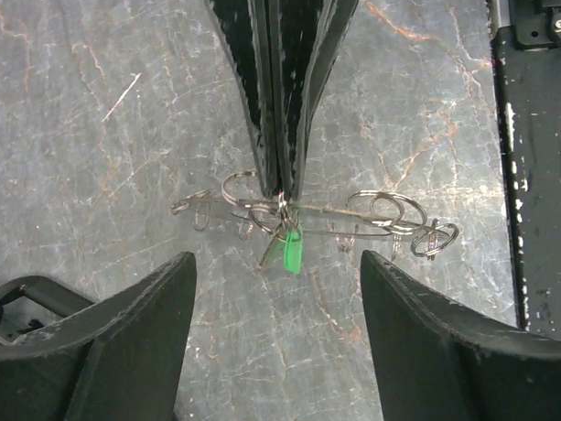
The camera sees the point at (x=428, y=63) at a depth of 384 mm.
The point at (x=118, y=242) is at a depth of 416 mm.
The vector from the point at (x=69, y=215) to the point at (x=270, y=328) has a length of 254 mm.
For the point at (x=270, y=328) versus the point at (x=40, y=141), the deeper object is the point at (x=40, y=141).
